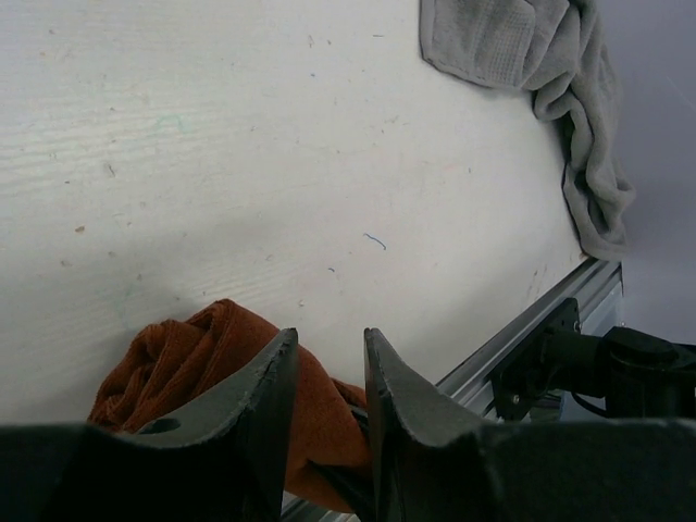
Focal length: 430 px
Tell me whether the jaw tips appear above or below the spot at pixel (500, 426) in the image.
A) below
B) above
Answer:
B)
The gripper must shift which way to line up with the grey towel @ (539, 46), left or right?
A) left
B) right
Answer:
B)
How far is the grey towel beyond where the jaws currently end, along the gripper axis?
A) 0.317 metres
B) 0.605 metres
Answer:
A)
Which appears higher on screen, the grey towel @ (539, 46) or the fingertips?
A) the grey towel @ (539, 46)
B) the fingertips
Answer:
A)
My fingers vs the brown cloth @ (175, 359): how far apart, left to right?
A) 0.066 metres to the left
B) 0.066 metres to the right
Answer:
A)
